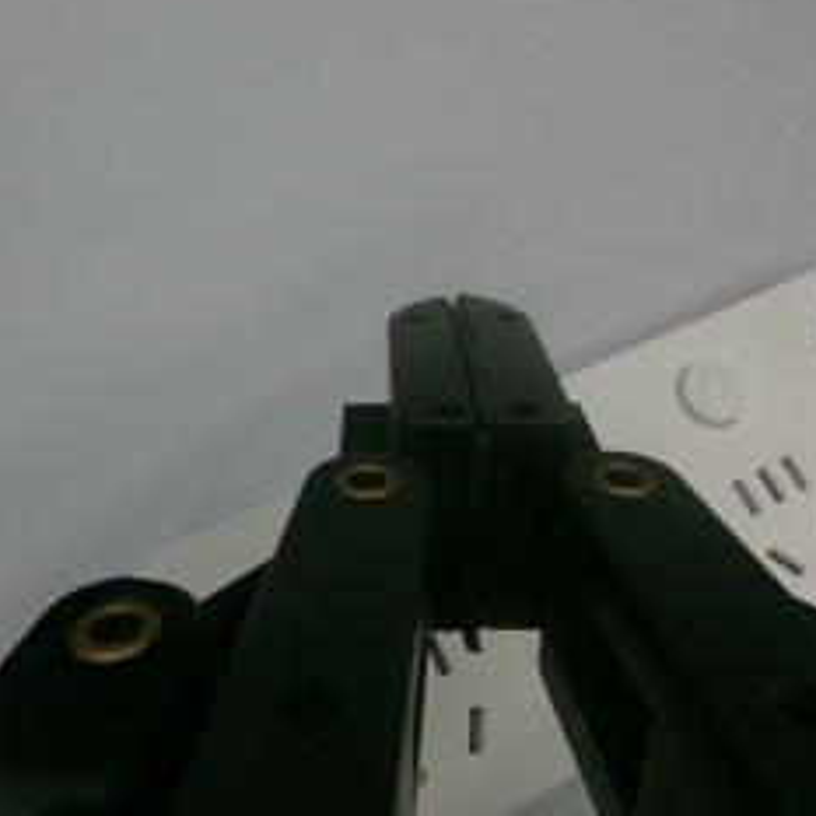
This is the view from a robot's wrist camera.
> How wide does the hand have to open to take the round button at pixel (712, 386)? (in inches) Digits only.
0.6
